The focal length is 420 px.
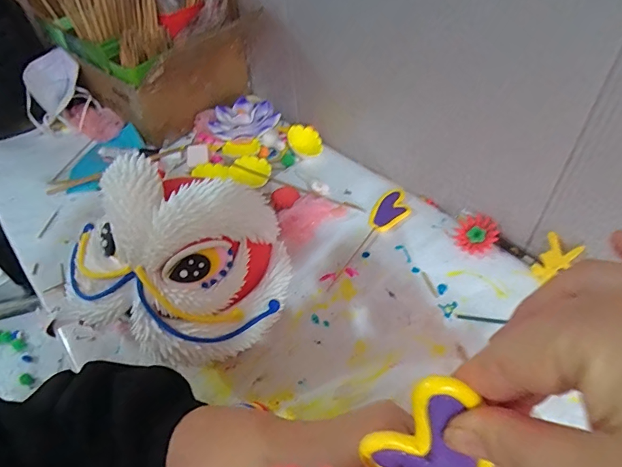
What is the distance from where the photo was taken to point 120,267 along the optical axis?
378 millimetres

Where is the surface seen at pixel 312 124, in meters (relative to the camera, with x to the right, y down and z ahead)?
(0.002, -0.171, 0.659)

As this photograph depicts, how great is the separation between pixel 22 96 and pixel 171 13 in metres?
0.275

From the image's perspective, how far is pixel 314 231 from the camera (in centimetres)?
52.2

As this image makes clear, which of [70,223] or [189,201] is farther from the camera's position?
[70,223]

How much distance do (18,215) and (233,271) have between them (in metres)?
0.385

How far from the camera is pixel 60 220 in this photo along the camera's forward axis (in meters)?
0.563

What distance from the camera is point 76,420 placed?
0.814 feet

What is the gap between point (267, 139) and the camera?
2.112 feet

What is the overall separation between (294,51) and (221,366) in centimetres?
45.4

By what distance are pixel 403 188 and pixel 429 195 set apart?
0.039 metres

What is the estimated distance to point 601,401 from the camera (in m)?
0.096

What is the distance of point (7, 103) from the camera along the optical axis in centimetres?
66.6

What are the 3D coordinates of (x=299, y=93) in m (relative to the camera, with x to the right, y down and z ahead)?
(-0.019, -0.220, 0.660)

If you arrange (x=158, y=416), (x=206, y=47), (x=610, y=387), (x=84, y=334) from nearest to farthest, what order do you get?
(x=610, y=387), (x=158, y=416), (x=84, y=334), (x=206, y=47)

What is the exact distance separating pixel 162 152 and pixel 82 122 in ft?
0.605

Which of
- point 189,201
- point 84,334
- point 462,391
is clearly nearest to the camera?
point 462,391

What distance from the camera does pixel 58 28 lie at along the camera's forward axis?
64.7 cm

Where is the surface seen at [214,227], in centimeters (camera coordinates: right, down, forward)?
(-8.3, -0.5, 36.3)

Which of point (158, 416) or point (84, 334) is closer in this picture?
point (158, 416)

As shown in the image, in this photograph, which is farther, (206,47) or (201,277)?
(206,47)

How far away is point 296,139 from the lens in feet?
2.060

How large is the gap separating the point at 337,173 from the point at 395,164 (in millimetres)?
84
